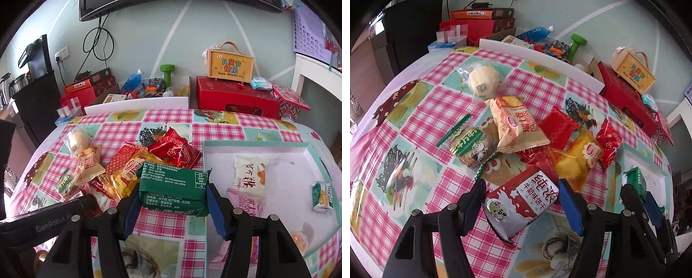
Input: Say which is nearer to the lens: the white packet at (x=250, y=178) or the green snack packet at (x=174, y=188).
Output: green snack packet
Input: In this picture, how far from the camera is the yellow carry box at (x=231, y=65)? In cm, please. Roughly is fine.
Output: 44
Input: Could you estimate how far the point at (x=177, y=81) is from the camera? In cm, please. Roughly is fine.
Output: 60
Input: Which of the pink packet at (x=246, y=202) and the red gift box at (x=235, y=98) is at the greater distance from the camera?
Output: red gift box
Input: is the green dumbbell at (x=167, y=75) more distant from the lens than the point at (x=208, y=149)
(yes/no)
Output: yes
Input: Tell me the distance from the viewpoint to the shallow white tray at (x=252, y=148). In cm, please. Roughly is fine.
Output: 23
